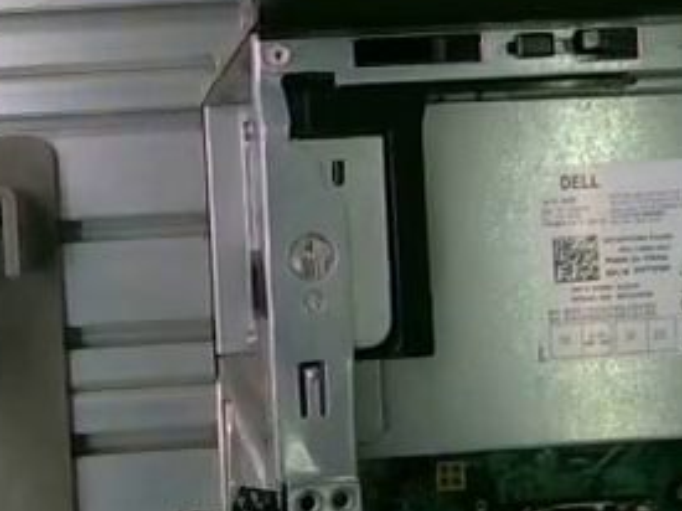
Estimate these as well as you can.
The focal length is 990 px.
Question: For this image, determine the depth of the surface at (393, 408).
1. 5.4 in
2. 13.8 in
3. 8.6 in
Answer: 3

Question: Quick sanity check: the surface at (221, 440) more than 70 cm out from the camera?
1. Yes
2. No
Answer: 2

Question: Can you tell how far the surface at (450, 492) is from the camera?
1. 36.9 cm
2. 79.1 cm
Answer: 1

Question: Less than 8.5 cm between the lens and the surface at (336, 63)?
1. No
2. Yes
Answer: 1

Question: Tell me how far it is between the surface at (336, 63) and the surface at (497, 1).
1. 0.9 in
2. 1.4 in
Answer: 2

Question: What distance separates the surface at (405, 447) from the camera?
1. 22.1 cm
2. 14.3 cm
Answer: 1

